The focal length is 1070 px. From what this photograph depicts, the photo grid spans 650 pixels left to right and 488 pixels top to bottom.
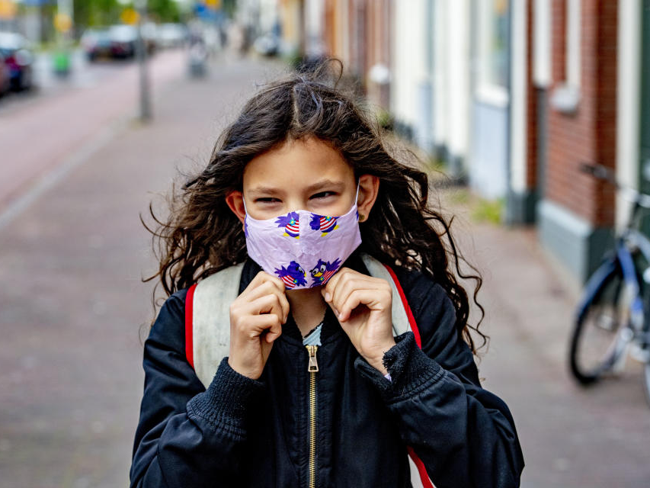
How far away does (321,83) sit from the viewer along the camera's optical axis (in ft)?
6.65

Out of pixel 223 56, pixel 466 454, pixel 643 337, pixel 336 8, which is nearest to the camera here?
pixel 466 454

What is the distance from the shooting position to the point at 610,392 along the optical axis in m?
5.71

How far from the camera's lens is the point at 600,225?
760 centimetres

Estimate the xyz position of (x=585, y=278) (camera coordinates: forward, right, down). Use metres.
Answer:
(7.59, 1.85, 0.25)

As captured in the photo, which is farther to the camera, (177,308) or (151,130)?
(151,130)

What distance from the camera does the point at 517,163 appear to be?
10.5 metres

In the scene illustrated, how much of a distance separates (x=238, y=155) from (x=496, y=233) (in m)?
8.52

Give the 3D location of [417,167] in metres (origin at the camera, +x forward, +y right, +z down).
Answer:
(2.14, 0.19, -0.15)

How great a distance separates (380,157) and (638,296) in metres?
3.95

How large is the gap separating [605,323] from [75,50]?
216 feet

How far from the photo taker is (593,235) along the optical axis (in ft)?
24.9

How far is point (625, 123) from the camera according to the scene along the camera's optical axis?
289 inches

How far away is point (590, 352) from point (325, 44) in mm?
29859

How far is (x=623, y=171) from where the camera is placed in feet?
24.4

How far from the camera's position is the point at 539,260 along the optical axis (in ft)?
29.2

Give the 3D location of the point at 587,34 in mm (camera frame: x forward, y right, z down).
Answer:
(7579, 1864, -1483)

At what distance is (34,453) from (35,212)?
767 centimetres

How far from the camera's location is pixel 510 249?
9406 millimetres

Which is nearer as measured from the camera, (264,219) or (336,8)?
(264,219)

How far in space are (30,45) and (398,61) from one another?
56978 mm

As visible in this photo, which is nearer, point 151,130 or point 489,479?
point 489,479

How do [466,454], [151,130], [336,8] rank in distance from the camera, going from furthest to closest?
[336,8] → [151,130] → [466,454]
